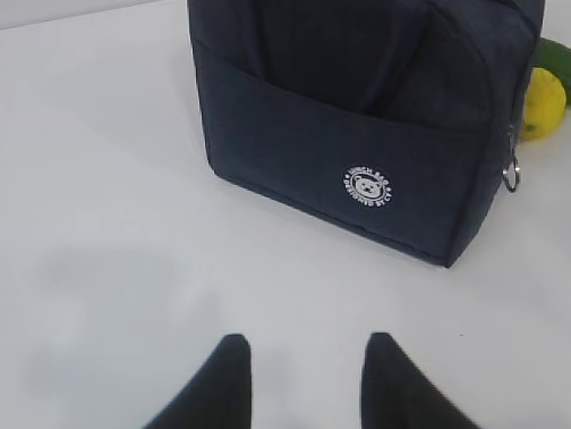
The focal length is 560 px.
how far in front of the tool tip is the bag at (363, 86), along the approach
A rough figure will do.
Estimated 9 in.
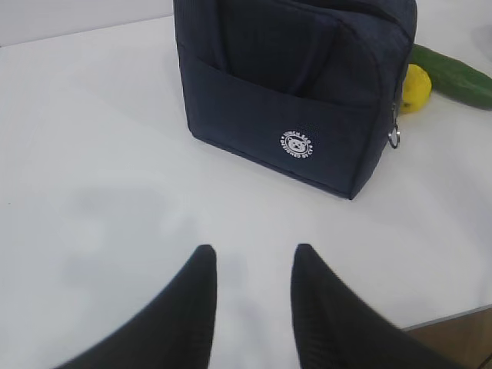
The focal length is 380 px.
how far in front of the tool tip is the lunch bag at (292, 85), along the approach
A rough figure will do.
Estimated 9 in.
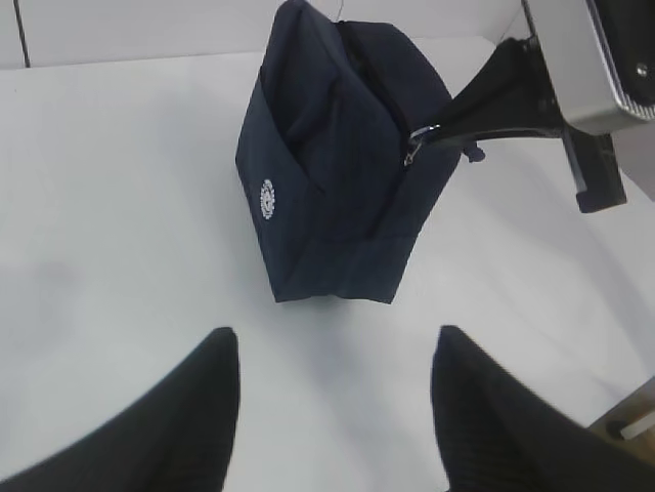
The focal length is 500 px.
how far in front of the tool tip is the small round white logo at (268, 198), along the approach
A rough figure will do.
Estimated 12 in.
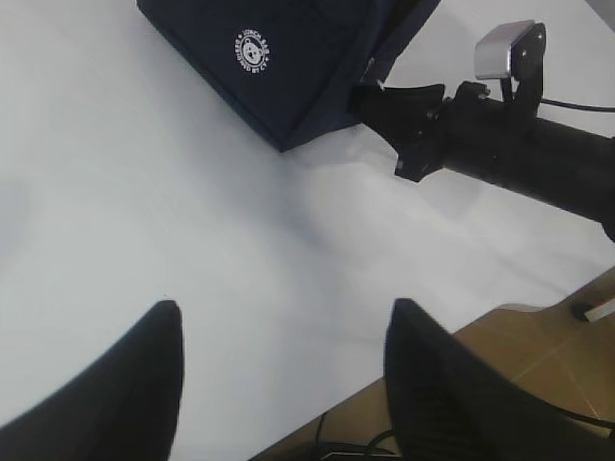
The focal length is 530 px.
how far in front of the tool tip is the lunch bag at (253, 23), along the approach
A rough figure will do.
Estimated 12 in.
